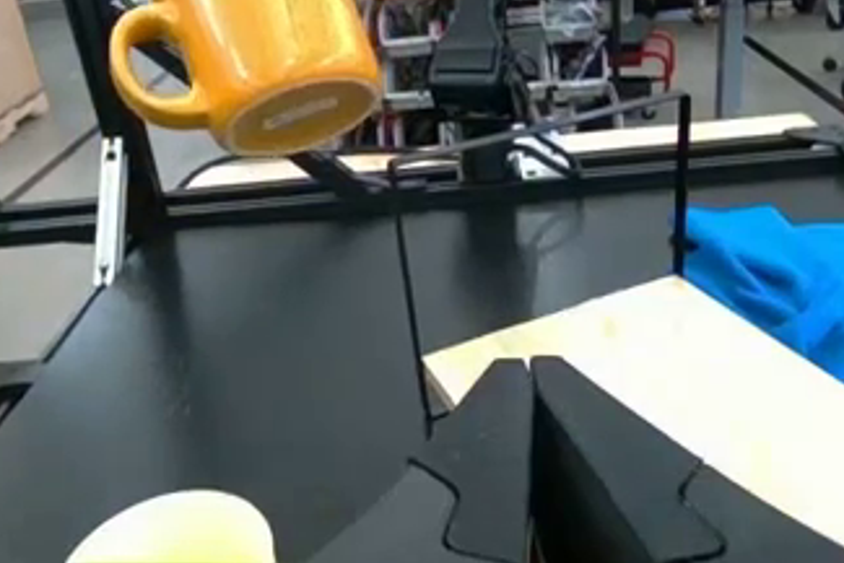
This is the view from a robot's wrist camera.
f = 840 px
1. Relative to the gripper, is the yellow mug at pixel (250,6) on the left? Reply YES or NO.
YES.
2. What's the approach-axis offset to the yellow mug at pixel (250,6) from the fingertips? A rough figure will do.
34 cm.
